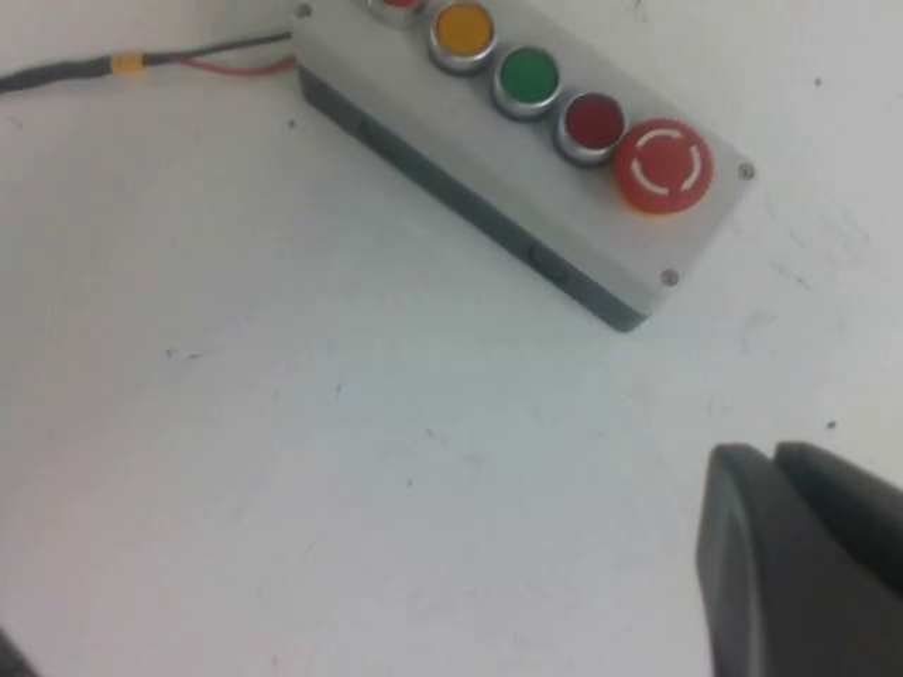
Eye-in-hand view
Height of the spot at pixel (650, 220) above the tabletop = 6.6 cm
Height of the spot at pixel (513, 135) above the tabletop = 6.7 cm
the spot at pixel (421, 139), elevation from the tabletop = 5.0 cm
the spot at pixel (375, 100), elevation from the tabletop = 5.5 cm
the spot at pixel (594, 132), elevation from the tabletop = 7.8 cm
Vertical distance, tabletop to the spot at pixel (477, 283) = 0.0 cm
